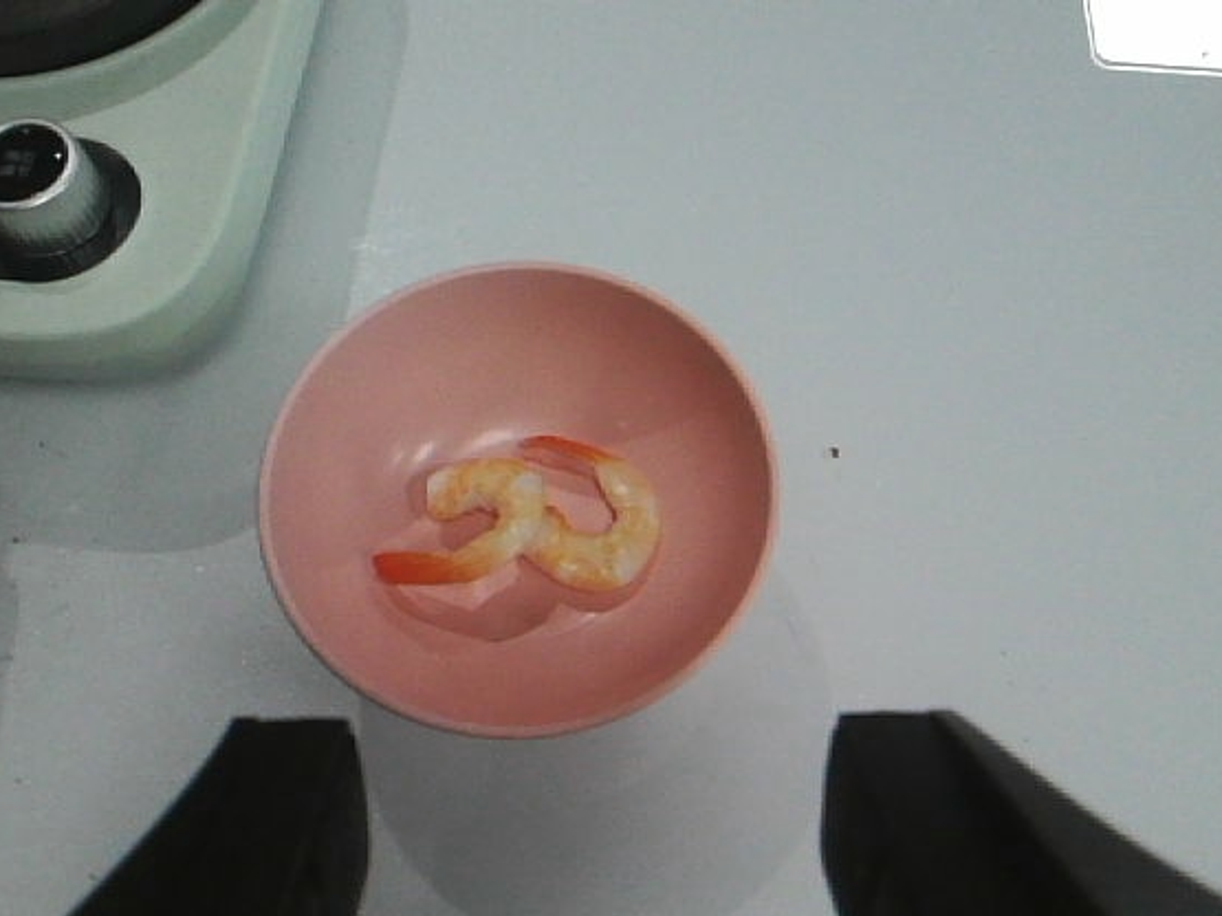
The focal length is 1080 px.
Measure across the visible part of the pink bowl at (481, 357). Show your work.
Physical size ≈ 13.2 cm
Edge pixels: (260, 500), (776, 500)
Size in the image = 776 − 260 = 516 px
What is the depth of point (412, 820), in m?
0.305
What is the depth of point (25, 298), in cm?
30.5
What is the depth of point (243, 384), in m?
0.362
